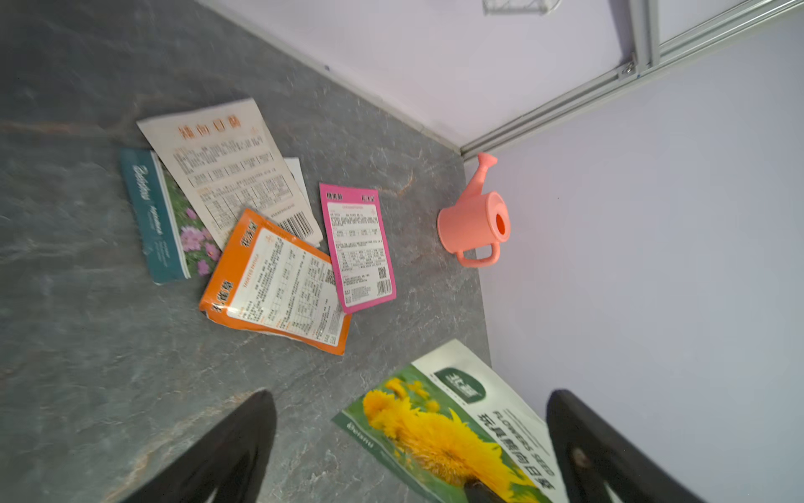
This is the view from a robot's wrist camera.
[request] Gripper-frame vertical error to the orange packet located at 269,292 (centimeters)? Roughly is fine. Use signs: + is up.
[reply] -9
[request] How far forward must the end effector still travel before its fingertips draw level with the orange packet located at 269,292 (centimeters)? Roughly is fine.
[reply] 19
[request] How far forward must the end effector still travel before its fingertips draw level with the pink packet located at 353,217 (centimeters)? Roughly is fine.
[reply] 34
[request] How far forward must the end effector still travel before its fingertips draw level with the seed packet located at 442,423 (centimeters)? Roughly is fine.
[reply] 5
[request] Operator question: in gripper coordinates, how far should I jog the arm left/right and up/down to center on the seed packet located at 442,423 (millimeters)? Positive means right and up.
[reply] [23, -85]
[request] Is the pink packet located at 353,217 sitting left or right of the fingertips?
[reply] left
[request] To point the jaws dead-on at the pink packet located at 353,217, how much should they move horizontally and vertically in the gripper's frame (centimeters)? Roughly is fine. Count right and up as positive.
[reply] [-8, -7]
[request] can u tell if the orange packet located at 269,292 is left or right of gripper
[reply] left
